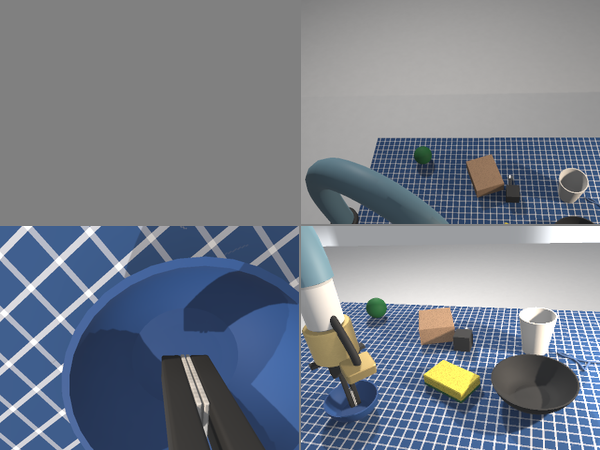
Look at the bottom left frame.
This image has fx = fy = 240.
Does the camera see point (6,319) at a greater distance than point (64,439)?
A. Yes
B. No
B
For this image, determine the depth of the bowl near (194,319).
A. 7.7 cm
B. 12.4 cm
B
What distance is point (233,371) from the camera at?
A. 20.3 cm
B. 13.3 cm
B
What is the distance between the camera and point (147,319)?
A. 4.4 cm
B. 6.2 cm
C. 12.3 cm
D. 8.7 cm
C
Give me the direct distance from point (166,298) to the bowl near (194,319).
A. 5.4 cm
B. 8.9 cm
C. 3.3 cm
D. 2.0 cm
D
Please verify whether the lens is less than 20 cm from point (139,245).
A. Yes
B. No
A
Determine the distance from point (6,319) to point (139,245).
A. 8.1 cm
B. 2.5 cm
C. 14.3 cm
D. 4.5 cm
A
